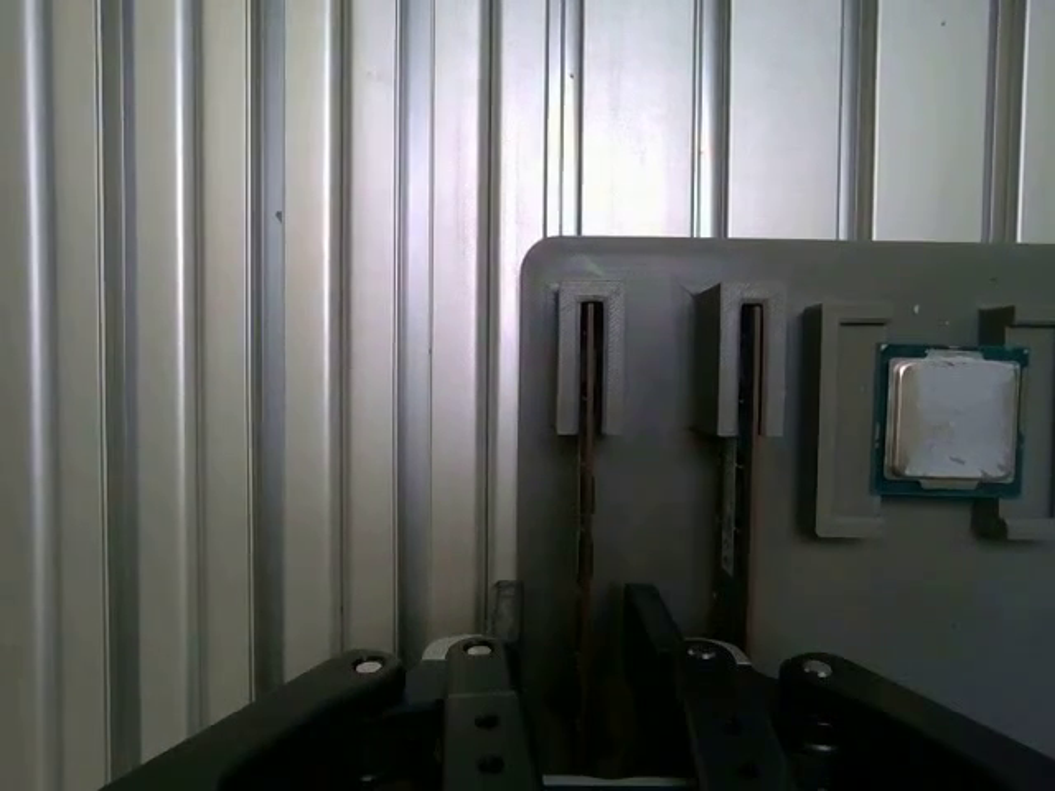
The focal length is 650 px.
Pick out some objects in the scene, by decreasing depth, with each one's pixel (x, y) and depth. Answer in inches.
square computer processor: [948, 419]; 6.1 in
gray plastic holder: [719, 308]; 5.9 in
gray plastic holder: [571, 295]; 5.8 in

